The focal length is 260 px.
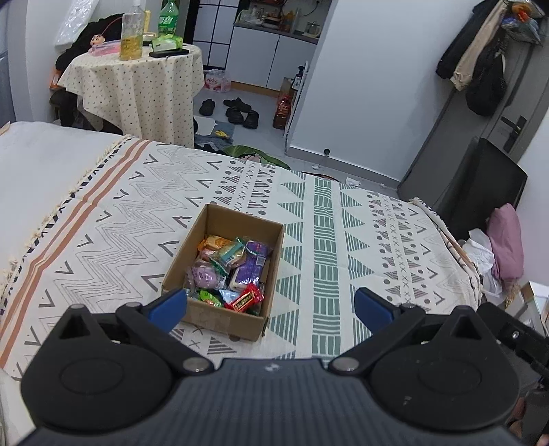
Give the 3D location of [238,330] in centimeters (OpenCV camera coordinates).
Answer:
(-4.8, 14.9, 34.9)

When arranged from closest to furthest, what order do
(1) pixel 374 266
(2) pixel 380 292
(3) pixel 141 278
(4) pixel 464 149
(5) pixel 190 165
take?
(3) pixel 141 278
(2) pixel 380 292
(1) pixel 374 266
(5) pixel 190 165
(4) pixel 464 149

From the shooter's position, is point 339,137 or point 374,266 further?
point 339,137

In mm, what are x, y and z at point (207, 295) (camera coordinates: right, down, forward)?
(-103, 107, 392)

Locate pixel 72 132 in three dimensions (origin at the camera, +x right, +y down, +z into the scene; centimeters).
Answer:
(-72.4, -35.2, 67.3)

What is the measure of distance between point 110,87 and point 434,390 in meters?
1.009

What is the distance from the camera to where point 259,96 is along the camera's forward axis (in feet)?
8.047

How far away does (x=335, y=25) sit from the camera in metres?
1.075

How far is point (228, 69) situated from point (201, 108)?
90.4 centimetres

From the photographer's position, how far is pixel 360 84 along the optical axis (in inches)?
52.00

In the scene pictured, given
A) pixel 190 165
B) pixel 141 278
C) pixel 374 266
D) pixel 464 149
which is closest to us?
pixel 141 278

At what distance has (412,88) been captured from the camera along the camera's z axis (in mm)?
1262

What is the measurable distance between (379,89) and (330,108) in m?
0.350

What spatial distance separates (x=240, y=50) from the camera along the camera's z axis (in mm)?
2198

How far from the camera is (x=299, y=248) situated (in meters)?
0.567

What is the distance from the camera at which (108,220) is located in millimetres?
491

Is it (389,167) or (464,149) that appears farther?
(389,167)

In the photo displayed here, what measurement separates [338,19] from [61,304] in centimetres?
168.2

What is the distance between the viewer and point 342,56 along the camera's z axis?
1209mm

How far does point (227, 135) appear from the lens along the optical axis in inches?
68.42

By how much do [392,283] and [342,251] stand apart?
0.483 ft

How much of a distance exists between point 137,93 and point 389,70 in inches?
54.60

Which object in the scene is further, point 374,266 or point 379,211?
point 379,211
